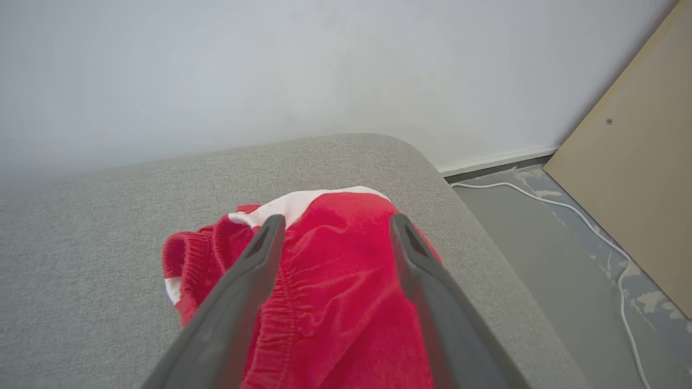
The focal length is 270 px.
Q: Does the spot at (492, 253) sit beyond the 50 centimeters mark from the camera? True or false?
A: false
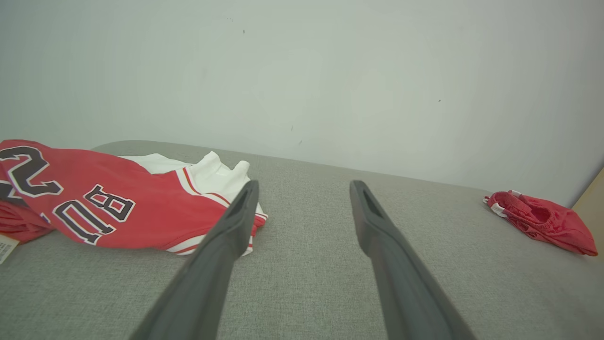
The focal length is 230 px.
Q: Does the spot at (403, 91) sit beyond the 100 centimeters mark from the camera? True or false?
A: false
